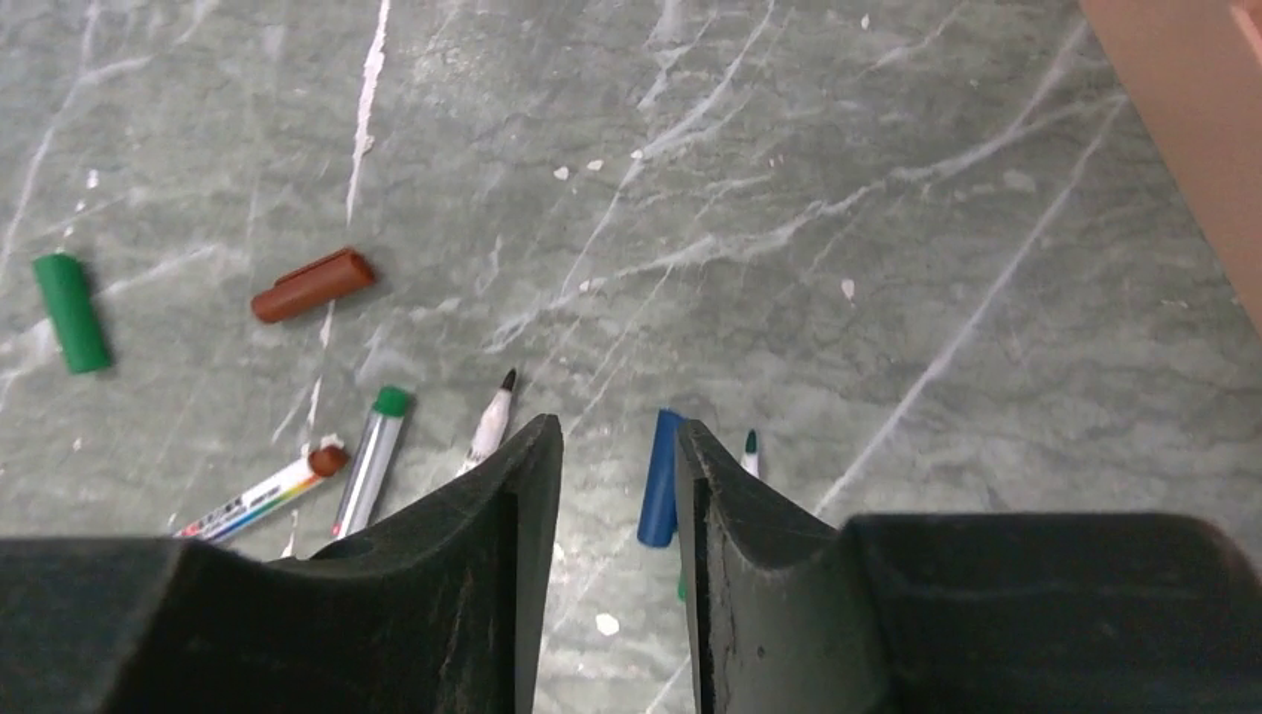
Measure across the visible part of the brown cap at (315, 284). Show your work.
Actual span ~ 4.3 cm
Edges: (252, 312), (368, 262)
Span in pixels = sqrt((368 - 252)**2 + (312 - 262)**2) = 126 px
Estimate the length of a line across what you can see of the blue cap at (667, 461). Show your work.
Actual span ~ 4.2 cm
Edges: (653, 548), (676, 413)
Span in pixels = sqrt((676 - 653)**2 + (548 - 413)**2) = 137 px
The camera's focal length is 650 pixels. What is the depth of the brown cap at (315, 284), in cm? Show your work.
Distance from the camera = focal length * actual span / span in pixels = 650 * 4.3 / 126 = 22.2 cm
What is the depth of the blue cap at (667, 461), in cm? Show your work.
Distance from the camera = focal length * actual span / span in pixels = 650 * 4.2 / 137 = 19.9 cm
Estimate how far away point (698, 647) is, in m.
0.113
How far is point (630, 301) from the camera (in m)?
0.200
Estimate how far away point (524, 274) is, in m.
0.205
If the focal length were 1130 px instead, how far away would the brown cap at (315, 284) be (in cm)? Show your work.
Distance from the camera = focal length * actual span / span in pixels = 1130 * 4.3 / 126 = 38.6 cm
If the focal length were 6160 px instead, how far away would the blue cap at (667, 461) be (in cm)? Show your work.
Distance from the camera = focal length * actual span / span in pixels = 6160 * 4.2 / 137 = 188.8 cm
